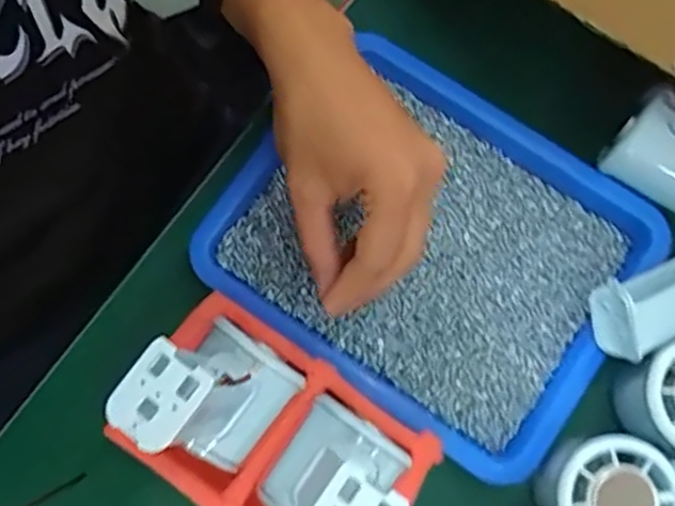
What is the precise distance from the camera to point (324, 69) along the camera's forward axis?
1.044 ft

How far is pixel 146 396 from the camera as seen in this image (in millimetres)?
232

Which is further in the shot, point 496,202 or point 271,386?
point 496,202

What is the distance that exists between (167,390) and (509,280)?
23.0cm

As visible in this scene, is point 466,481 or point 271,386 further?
point 466,481

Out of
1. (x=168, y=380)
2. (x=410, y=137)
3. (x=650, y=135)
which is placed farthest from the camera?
(x=650, y=135)

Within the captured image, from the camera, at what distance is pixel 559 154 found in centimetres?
39.5

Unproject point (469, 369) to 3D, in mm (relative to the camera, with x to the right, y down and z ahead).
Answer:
(72, 64, 387)

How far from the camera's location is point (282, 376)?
333mm

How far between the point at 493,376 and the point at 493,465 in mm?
48

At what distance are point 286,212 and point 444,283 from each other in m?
0.098

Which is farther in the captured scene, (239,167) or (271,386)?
(239,167)

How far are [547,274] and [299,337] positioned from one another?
0.146m

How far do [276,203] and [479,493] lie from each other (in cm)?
19.6

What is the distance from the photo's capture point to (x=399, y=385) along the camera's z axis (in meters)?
0.383

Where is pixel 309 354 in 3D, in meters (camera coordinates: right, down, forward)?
(-0.015, 0.052, 0.360)

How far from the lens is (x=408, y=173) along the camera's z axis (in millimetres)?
296

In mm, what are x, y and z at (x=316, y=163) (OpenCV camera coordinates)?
(-9, -40, 312)

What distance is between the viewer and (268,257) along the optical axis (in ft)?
1.294

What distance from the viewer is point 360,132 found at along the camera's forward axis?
30.4 cm

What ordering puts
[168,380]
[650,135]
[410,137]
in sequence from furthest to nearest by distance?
[650,135]
[410,137]
[168,380]

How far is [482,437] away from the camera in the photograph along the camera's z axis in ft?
1.239

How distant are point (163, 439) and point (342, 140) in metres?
0.147
